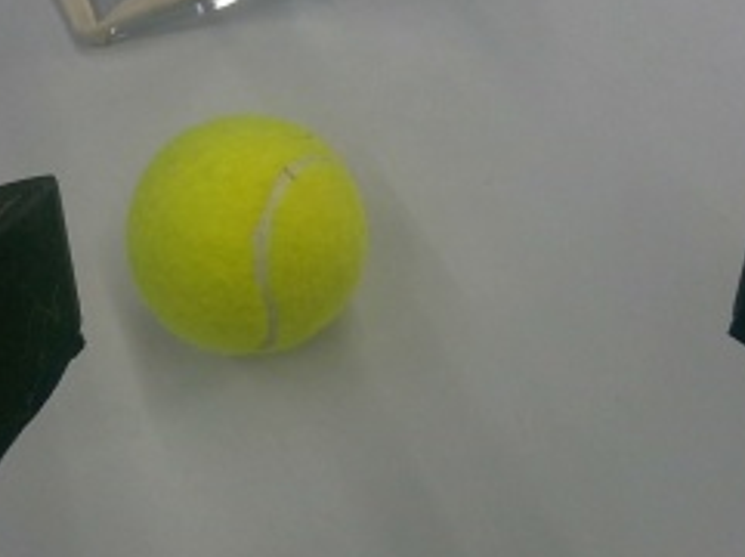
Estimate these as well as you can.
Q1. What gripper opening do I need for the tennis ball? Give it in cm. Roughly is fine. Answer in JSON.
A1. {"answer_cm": 6}

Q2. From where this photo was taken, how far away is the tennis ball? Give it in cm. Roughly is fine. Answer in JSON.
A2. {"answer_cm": 16}

